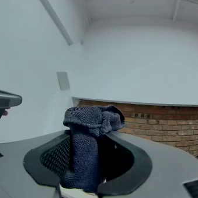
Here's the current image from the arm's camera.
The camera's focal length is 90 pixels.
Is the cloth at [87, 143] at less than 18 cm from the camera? yes
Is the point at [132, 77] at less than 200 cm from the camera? yes
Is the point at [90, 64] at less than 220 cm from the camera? yes
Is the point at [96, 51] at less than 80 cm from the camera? no
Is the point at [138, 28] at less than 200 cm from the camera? yes
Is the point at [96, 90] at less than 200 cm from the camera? yes
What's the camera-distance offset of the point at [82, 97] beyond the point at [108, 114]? 90.2 cm more distance.
